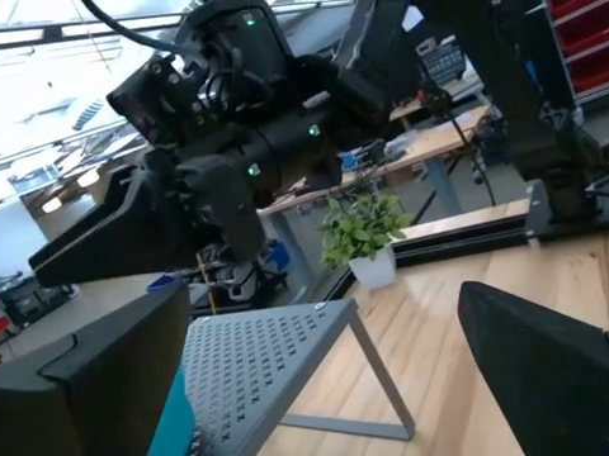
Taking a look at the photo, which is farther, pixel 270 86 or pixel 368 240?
pixel 368 240

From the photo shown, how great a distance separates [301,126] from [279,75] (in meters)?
0.038

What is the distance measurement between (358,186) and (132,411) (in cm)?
213.8

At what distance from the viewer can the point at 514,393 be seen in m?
0.087

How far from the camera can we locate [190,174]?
0.190 m

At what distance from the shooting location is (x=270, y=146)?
27.6cm

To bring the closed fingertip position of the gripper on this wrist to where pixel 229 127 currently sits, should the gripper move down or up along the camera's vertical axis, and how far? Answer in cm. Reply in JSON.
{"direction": "up", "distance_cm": 8.4}

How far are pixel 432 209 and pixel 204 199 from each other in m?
3.338

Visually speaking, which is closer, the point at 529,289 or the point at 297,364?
the point at 297,364

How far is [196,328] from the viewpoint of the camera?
0.466 meters

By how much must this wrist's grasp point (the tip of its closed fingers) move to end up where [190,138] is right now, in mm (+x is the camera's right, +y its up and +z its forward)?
(-74, 73, 133)

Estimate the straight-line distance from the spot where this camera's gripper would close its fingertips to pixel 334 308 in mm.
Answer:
249

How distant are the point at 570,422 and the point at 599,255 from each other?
1.793 feet

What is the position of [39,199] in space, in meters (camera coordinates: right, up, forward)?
(-3.066, 0.330, 4.617)

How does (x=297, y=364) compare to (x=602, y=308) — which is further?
(x=602, y=308)

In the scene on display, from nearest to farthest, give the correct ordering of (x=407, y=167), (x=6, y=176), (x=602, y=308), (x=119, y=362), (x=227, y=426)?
(x=119, y=362) → (x=227, y=426) → (x=602, y=308) → (x=407, y=167) → (x=6, y=176)

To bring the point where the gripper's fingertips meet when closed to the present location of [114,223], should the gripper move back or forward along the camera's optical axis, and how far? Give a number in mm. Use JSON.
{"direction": "forward", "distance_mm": 98}

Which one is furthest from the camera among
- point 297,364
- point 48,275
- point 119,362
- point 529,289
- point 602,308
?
point 529,289

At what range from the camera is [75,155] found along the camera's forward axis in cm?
480.9

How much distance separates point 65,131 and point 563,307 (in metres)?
5.414

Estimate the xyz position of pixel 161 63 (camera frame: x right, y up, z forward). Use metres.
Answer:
(-0.080, 0.092, 0.228)

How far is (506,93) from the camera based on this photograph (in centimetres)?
51.6

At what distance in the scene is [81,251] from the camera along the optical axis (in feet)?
0.669

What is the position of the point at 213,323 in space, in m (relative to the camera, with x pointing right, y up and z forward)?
(-0.101, -0.107, 0.453)

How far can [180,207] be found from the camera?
21.5cm

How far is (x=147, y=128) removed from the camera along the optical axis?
9.10 inches

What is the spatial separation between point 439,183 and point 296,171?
7.357 ft
